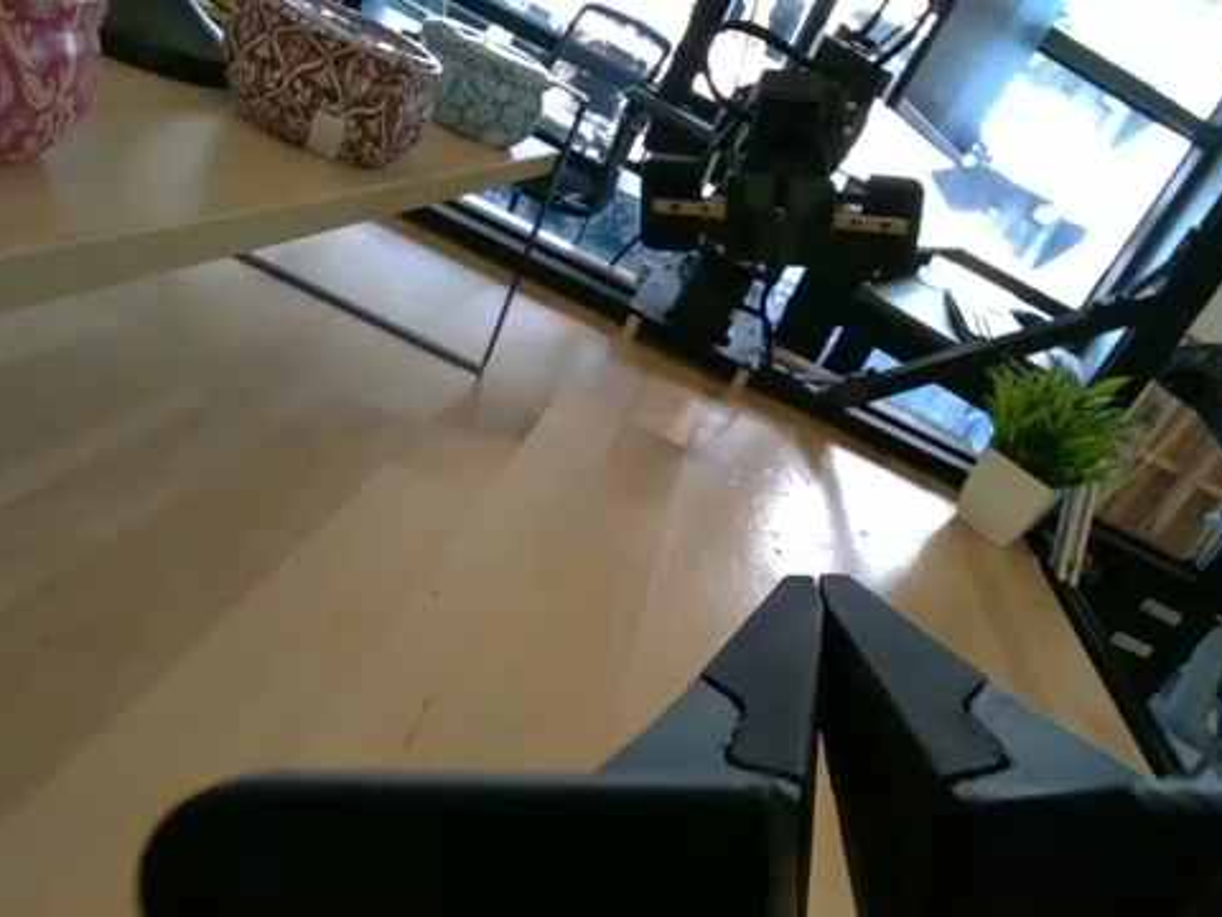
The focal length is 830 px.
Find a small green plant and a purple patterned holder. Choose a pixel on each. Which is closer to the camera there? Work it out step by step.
Small green plant: at (1065, 424), depth ≈ 66.0 cm
Purple patterned holder: at (334, 77), depth ≈ 24.6 cm
Comparison: 24.6 < 66.0
Answer: purple patterned holder
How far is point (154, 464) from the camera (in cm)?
32.8
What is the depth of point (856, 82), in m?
0.58
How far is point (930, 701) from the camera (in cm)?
6.9
